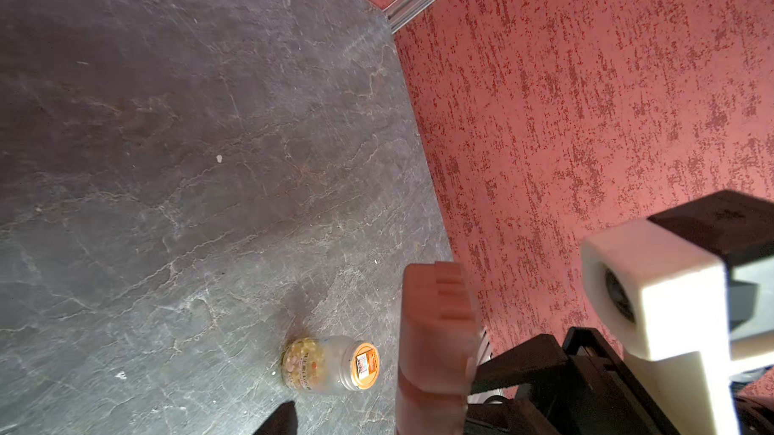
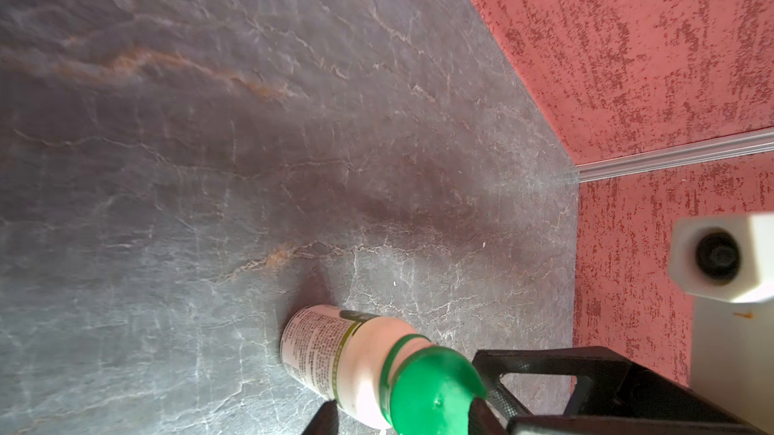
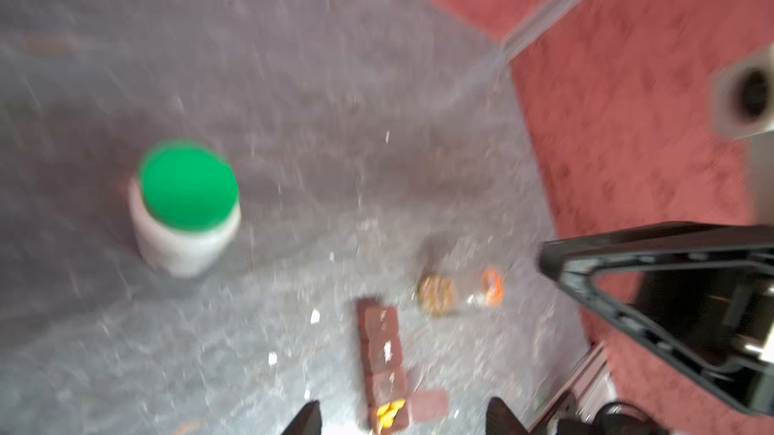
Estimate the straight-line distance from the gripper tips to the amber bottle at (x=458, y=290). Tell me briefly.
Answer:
22.8 cm from the fingertips.
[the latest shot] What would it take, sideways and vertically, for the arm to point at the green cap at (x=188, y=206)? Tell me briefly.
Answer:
Slide 10.3 cm to the left and 4.4 cm up.
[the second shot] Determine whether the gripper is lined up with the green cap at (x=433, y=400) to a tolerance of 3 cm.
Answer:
Yes
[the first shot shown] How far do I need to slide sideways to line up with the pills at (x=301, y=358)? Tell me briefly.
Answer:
Should be 9.4 cm to the left.
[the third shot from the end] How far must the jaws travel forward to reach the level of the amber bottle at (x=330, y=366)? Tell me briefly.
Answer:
Roughly 12.3 cm ahead of the tips.
